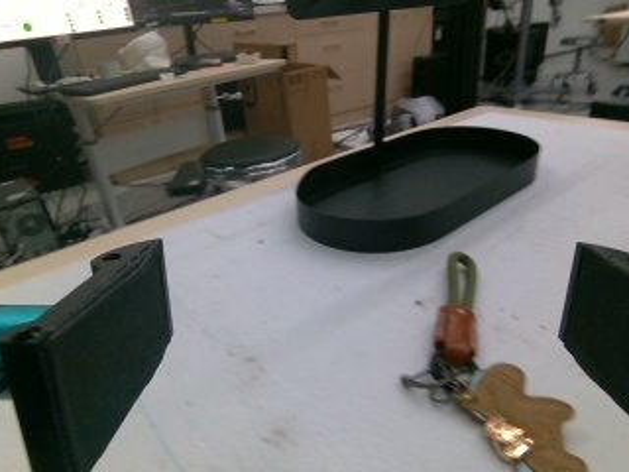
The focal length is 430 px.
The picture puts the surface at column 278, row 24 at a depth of 252.6 centimeters.
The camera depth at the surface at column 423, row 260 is 32.6 centimeters.
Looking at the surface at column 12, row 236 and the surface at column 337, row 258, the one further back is the surface at column 12, row 236.
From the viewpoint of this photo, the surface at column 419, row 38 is 325.0 centimeters away.
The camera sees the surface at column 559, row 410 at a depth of 19.1 centimeters.
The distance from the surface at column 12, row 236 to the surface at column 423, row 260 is 156.9 centimeters.
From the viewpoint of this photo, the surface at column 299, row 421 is 20.9 centimeters away.
